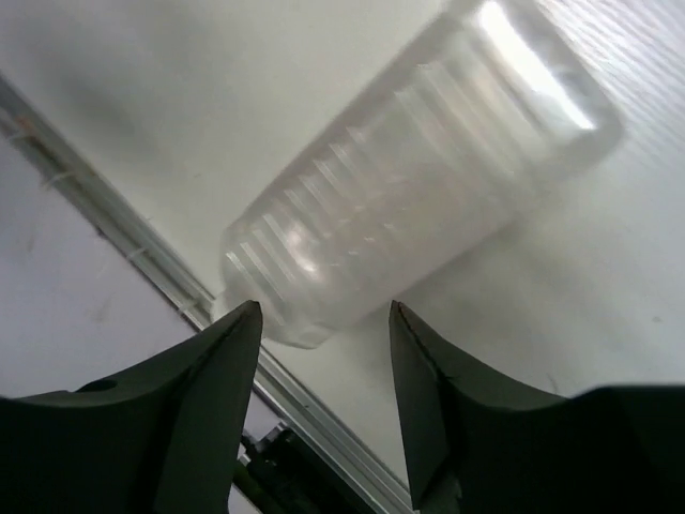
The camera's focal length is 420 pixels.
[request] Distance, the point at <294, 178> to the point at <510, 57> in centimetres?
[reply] around 9.8 centimetres
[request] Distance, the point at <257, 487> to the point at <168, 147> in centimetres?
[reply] around 31.3 centimetres
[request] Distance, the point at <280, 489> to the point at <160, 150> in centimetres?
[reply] around 30.4 centimetres
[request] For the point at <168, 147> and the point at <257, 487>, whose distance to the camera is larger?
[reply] the point at <257, 487>
